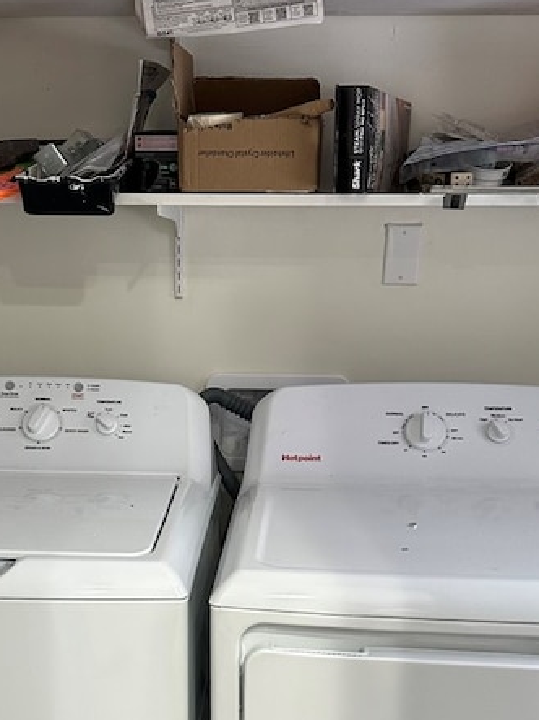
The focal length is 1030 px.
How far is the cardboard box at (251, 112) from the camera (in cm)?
167.4
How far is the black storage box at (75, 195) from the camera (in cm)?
165.3
